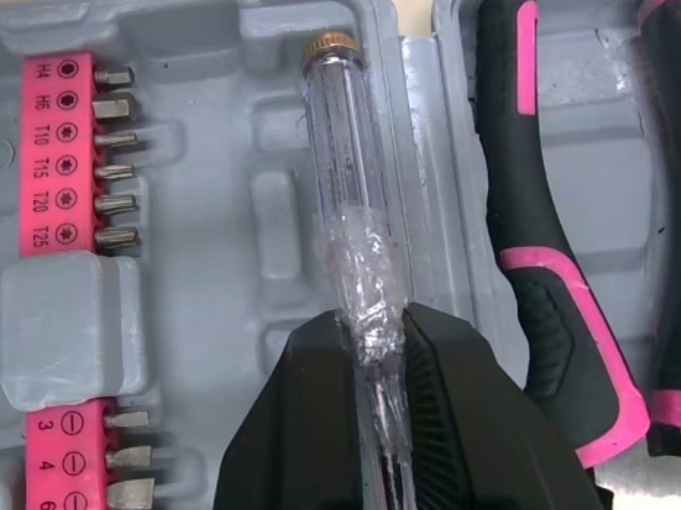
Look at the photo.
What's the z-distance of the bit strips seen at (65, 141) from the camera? 4.8 inches
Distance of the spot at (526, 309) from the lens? 4.5 inches
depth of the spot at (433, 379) 2.9 inches
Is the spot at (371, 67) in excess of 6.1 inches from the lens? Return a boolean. false
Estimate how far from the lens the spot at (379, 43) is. 4.9 inches
